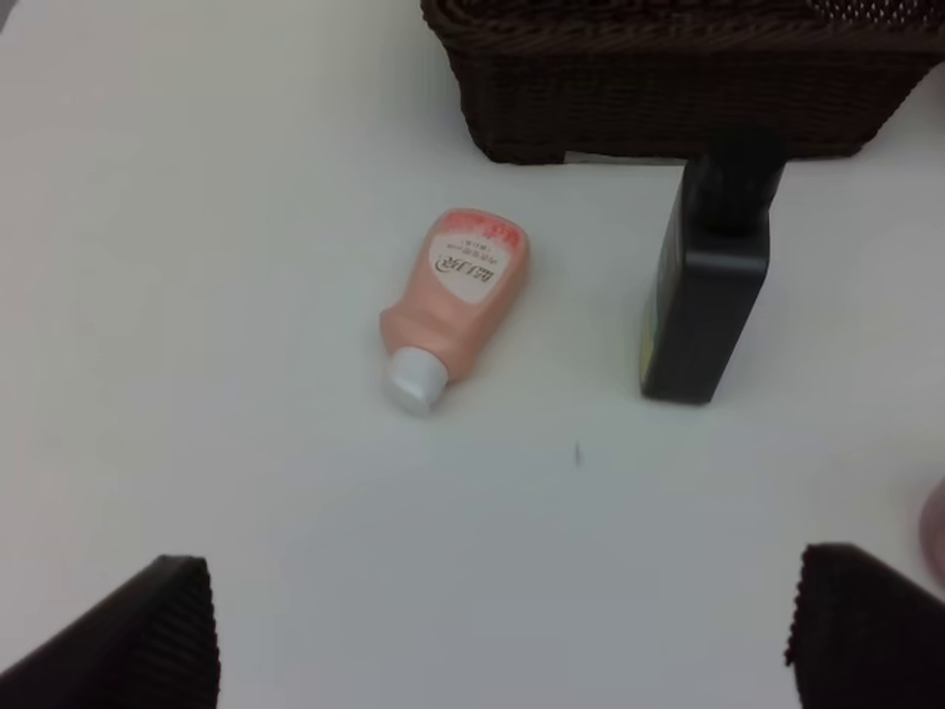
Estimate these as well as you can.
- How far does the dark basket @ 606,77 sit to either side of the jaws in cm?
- It comes to 6.5 cm to the right.
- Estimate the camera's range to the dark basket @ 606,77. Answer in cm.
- It's 46.8 cm away.
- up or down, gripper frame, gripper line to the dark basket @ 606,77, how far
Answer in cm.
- Go 2.8 cm up.
